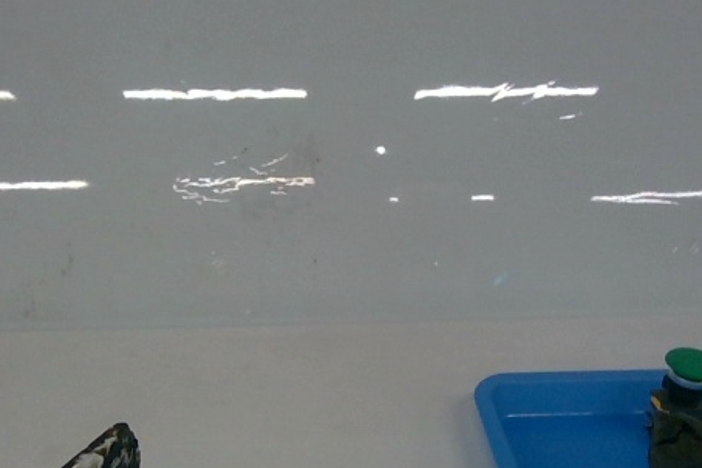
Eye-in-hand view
(1) tcp to the tray at [563, 459] along the approach axis, how far
In millimeters, please.
Solution: About 281 mm.
(2) To center the tray at [563, 459] on the gripper's axis, what sideways and vertical motion is required (millimeters)?
Solution: Right: 162 mm, then down: 283 mm.
